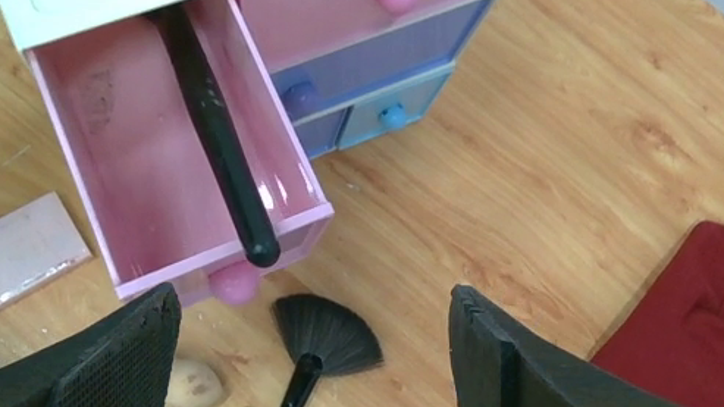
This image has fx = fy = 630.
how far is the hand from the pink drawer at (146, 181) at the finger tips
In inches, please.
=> ~6.1 inches
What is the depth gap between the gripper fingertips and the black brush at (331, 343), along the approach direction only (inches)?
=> ~5.0 inches
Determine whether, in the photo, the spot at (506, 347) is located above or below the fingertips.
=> below
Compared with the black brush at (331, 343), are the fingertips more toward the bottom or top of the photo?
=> top
